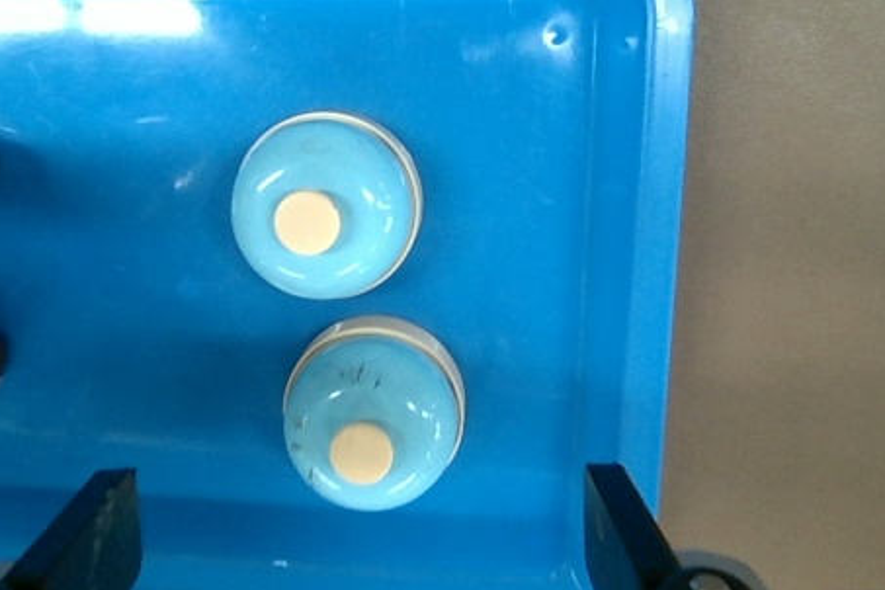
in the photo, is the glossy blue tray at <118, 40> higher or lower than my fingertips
higher
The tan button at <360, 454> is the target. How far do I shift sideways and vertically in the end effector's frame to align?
4 millimetres left, 27 millimetres down
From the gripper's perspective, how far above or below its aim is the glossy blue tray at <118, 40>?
105 millimetres up
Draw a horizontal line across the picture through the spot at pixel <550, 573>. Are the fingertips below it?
no
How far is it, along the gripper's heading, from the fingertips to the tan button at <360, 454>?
71 millimetres
